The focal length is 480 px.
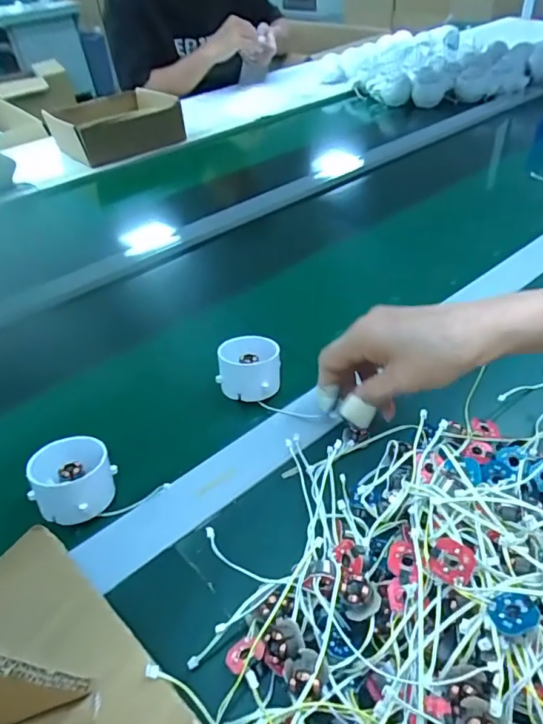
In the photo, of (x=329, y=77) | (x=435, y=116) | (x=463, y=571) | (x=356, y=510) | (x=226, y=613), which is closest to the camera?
(x=463, y=571)

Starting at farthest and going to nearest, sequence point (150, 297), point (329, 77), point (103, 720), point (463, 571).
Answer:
1. point (329, 77)
2. point (150, 297)
3. point (463, 571)
4. point (103, 720)

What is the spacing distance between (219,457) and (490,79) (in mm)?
1018

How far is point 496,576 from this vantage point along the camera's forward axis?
0.224 meters

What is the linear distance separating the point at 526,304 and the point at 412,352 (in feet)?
0.230

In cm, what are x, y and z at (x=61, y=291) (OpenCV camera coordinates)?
(-25.9, -8.7, 59.5)

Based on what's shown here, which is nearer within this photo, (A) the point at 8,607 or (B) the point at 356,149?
(A) the point at 8,607

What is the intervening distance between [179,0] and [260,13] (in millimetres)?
408

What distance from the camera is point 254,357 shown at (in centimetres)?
39.7

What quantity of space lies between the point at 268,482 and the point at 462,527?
0.132 metres

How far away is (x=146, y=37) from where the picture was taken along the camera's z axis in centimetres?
124.9

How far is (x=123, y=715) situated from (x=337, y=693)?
3.76 inches

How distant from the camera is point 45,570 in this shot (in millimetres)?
243

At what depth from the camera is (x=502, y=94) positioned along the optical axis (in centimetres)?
98.9

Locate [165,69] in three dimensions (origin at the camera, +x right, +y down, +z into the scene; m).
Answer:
(-0.283, -0.778, 1.286)

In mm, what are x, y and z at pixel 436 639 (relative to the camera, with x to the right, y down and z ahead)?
(74, 125, 218)

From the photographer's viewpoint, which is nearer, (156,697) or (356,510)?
(156,697)

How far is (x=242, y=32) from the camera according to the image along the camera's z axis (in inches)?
46.21

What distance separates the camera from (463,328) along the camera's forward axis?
28.4 cm

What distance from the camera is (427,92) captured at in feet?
3.301

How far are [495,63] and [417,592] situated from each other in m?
1.128

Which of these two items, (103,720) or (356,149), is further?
(356,149)

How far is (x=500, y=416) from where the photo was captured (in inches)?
14.77
